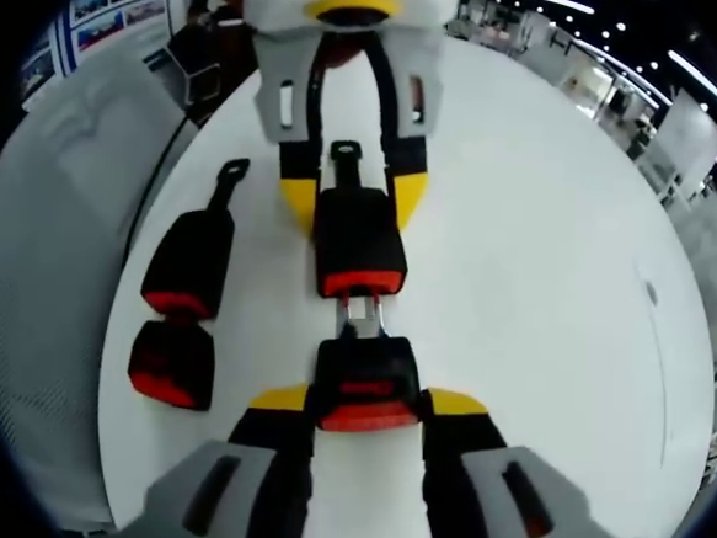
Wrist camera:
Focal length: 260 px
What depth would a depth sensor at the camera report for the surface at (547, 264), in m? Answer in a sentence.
The surface at (547, 264) sits 0.186 m from the camera.
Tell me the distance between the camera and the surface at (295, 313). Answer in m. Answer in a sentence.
The distance between the lens and the surface at (295, 313) is 0.152 m.
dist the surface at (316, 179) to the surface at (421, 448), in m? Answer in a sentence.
From the surface at (316, 179) to the surface at (421, 448) it is 0.164 m.
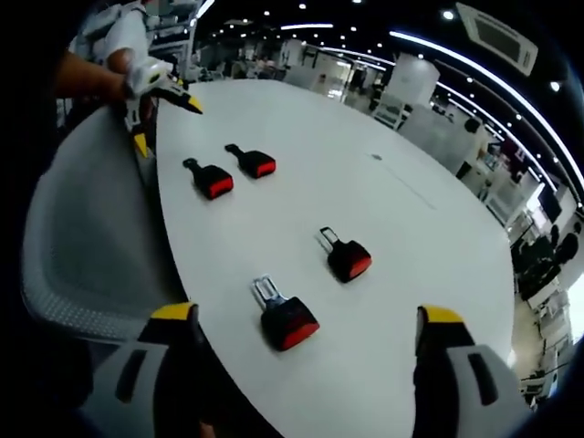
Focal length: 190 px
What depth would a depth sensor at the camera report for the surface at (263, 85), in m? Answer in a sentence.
The surface at (263, 85) sits 1.191 m from the camera.
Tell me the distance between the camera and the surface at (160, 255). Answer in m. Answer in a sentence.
The distance between the lens and the surface at (160, 255) is 0.219 m.
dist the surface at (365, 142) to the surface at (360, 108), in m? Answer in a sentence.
From the surface at (365, 142) to the surface at (360, 108) it is 4.902 m.
